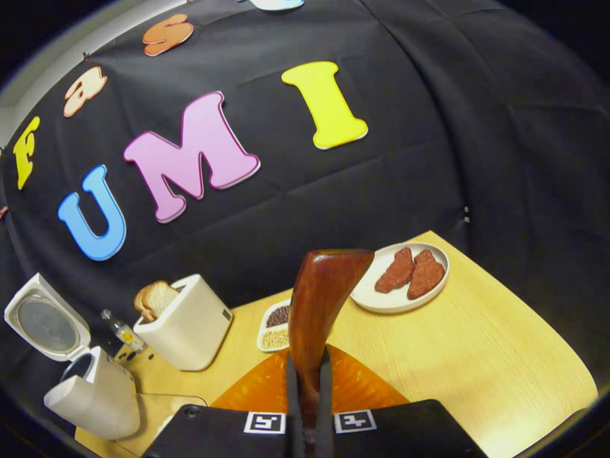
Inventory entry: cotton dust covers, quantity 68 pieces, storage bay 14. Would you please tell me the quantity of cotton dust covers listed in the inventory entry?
The listed quantity is 68 pieces.

camera to the surface at 424,316 longer than camera to the surface at 450,368?
yes

Guess how far the point seen at 315,306 is from the lens. Give it in cm. Number only.
10.0

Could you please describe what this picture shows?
A gripper holds a reddish-brown object over a light wooden table set with a toaster, a white appliance with its lid open and dishes of food, in front of a black cloth with colourful letters.

hey which is further back, the surface at 135,175 or the surface at 232,354
surface at 135,175

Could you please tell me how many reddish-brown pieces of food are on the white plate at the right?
Two pieces

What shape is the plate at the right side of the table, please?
Round

